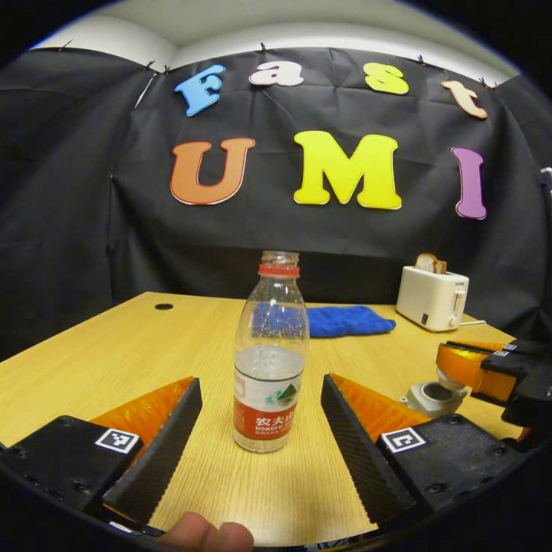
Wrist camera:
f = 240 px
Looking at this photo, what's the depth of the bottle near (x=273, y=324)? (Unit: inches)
6.2 in
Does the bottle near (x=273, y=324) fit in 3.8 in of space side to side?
yes
